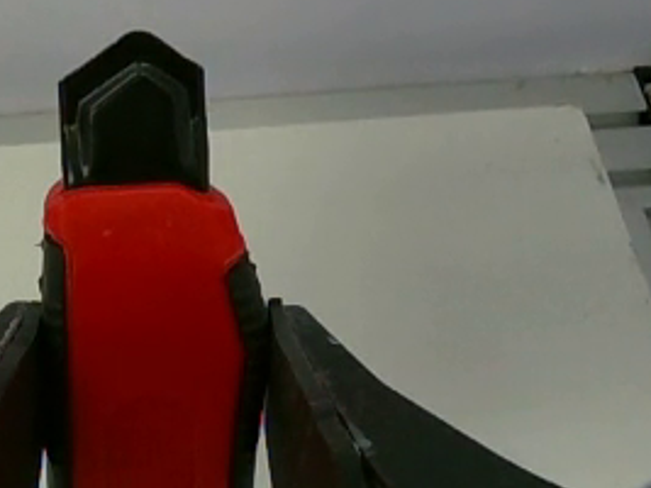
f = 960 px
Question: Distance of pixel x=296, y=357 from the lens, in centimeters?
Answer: Around 12 cm.

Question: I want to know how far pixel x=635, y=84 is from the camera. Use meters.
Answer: Roughly 0.46 m from the viewpoint.

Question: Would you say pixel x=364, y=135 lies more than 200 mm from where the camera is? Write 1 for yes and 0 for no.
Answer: 1

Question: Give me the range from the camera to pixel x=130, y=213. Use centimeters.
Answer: About 13 cm from the camera.

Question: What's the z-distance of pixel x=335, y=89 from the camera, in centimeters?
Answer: 42 cm from the camera.

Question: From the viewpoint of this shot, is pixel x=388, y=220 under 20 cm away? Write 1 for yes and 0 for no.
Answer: 0

